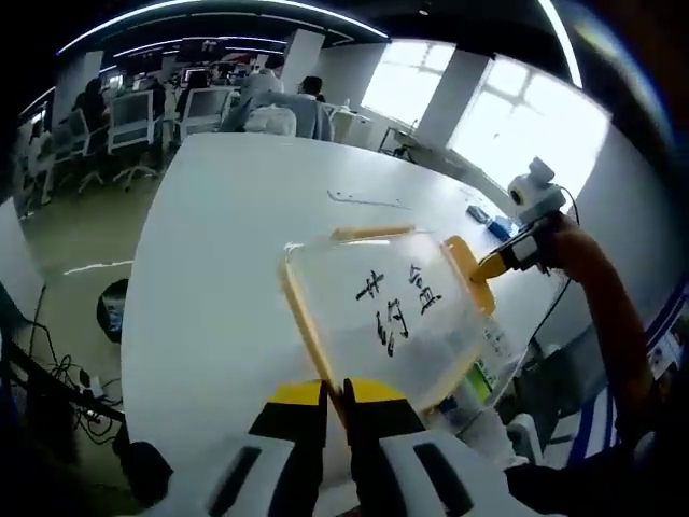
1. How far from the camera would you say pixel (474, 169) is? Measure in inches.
80.8 inches from the camera.
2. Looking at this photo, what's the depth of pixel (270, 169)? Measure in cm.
Roughly 59.5 centimetres from the viewpoint.
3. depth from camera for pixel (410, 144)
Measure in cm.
251.7 centimetres, roughly.
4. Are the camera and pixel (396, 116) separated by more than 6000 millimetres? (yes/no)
no
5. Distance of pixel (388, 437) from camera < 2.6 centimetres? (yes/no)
no
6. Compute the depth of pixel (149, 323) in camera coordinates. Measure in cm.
Around 21.2 centimetres.
